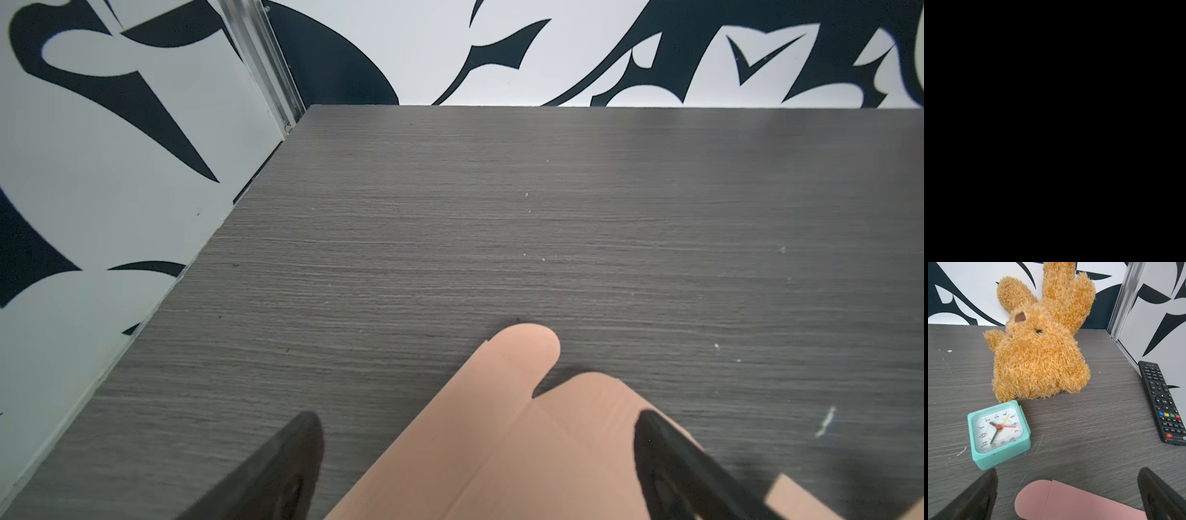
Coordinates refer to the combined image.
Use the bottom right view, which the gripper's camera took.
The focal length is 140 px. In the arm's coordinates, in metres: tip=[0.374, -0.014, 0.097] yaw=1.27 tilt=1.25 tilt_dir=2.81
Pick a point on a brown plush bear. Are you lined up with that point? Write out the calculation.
Brown plush bear: pixel (1041, 351)
Going straight down, the gripper lands at: (1059, 502)
Gap right in the picture ≈ -0.033 m
Gap up in the picture ≈ 0.130 m
Picture right, in the arm's axes = (cos(yaw), sin(yaw)) = (cos(1.27), sin(1.27)) = (0.296, 0.955)
Picture up, in the arm's axes = (-sin(yaw), cos(yaw)) = (-0.955, 0.296)
Move = gap right × picture right + gap up × picture up = -0.033 × (0.296, 0.955) + 0.130 × (-0.955, 0.296) = (-0.134, 0.007) m
Target = tip + move = (0.374, -0.014) + (-0.134, 0.007) = (0.240, -0.007) m
Length of the move = √((-0.134)² + 0.007²) = 0.134 m
Lined up (within 0.02 m)? 0.134 ≥ 0.02, so no
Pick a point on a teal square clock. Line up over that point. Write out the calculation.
Teal square clock: pixel (998, 434)
Going straight down, the gripper lands at: (1059, 502)
Gap right in the picture ≈ -0.074 m
Gap up in the picture ≈ 0.054 m
Picture right, in the arm's axes = (cos(yaw), sin(yaw)) = (cos(1.27), sin(1.27)) = (0.296, 0.955)
Picture up, in the arm's axes = (-sin(yaw), cos(yaw)) = (-0.955, 0.296)
Move = gap right × picture right + gap up × picture up = -0.074 × (0.296, 0.955) + 0.054 × (-0.955, 0.296) = (-0.073, -0.055) m
Target = tip + move = (0.374, -0.014) + (-0.073, -0.055) = (0.301, -0.069) m
Length of the move = √((-0.073)² + (-0.055)²) = 0.091 m
Already lined up (within 0.02 m)? 0.091 ≥ 0.02, so no
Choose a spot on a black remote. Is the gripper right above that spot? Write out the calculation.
Black remote: pixel (1162, 402)
Going straight down, the gripper lands at: (1059, 502)
Gap right in the picture ≈ 0.179 m
Gap up in the picture ≈ 0.136 m
Picture right, in the arm's axes = (cos(yaw), sin(yaw)) = (cos(1.27), sin(1.27)) = (0.296, 0.955)
Picture up, in the arm's axes = (-sin(yaw), cos(yaw)) = (-0.955, 0.296)
Move = gap right × picture right + gap up × picture up = 0.179 × (0.296, 0.955) + 0.136 × (-0.955, 0.296) = (-0.077, 0.211) m
Target = tip + move = (0.374, -0.014) + (-0.077, 0.211) = (0.297, 0.197) m
Length of the move = √((-0.077)² + 0.211²) = 0.225 m
Lined up (within 0.02 m)? 0.225 ≥ 0.02, so no
